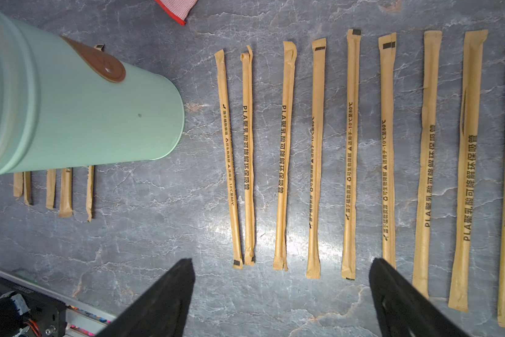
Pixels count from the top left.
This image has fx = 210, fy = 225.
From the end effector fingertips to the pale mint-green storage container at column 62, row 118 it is 177 millimetres.
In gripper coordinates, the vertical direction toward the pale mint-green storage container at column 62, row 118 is up.
